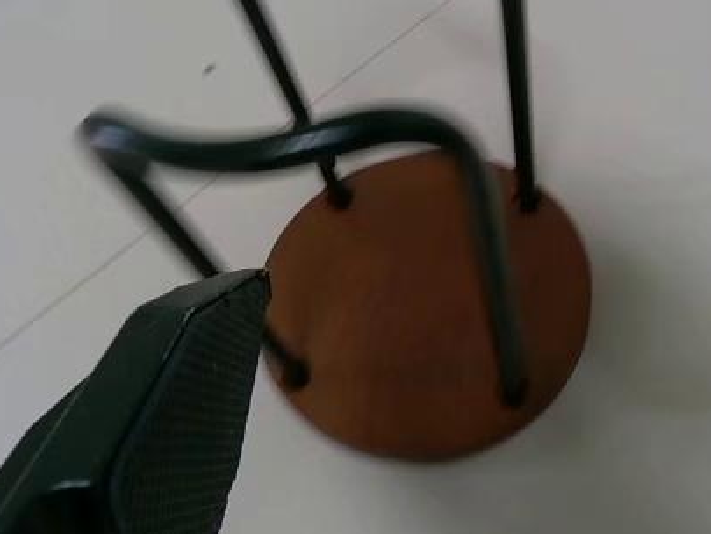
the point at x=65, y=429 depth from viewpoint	2.6 inches
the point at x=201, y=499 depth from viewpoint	3.1 inches
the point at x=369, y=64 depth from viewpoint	11.6 inches
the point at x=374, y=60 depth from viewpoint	11.6 inches
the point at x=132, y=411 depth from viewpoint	2.6 inches
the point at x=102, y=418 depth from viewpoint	2.6 inches
